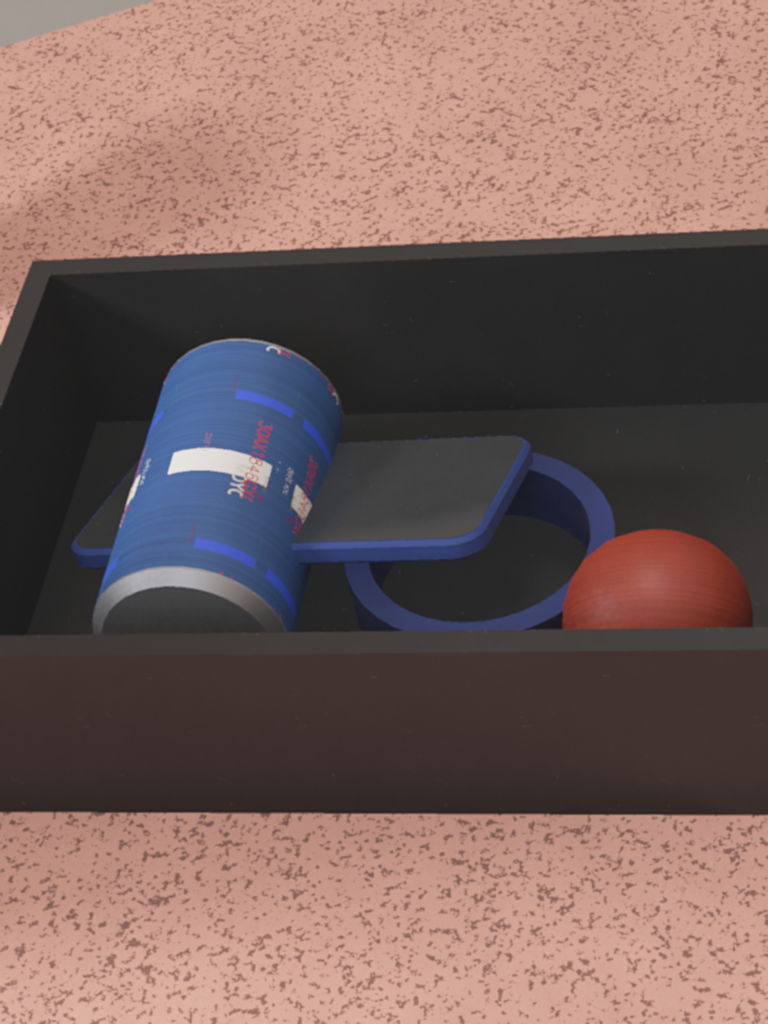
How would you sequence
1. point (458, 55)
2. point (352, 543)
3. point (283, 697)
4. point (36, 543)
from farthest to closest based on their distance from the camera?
point (458, 55), point (36, 543), point (352, 543), point (283, 697)

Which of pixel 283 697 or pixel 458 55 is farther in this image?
pixel 458 55

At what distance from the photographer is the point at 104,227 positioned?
110.5 cm

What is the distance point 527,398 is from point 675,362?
0.058 metres

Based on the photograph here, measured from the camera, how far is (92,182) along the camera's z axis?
1.131 m

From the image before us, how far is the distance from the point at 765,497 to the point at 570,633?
0.521 ft

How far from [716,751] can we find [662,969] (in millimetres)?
68

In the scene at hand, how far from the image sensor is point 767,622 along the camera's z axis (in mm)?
872

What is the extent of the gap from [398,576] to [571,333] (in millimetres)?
109

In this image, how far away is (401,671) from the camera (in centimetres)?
79.5

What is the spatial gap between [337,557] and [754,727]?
157 mm

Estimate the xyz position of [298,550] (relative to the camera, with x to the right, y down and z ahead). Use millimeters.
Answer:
(-28, 13, 872)

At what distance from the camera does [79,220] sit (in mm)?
1112

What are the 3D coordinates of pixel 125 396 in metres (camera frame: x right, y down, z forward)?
(-0.098, -0.044, 0.996)

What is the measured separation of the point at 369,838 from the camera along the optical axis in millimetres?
837

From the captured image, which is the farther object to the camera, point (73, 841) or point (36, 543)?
point (36, 543)

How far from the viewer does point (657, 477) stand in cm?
93.3

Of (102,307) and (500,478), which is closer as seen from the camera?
(500,478)

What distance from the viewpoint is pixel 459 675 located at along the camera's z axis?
2.600ft

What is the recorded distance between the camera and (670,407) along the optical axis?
3.145 feet

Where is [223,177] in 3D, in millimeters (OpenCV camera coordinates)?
(-68, -142, 1118)

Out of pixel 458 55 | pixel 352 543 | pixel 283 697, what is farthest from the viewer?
pixel 458 55

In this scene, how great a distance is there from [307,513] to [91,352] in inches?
5.48
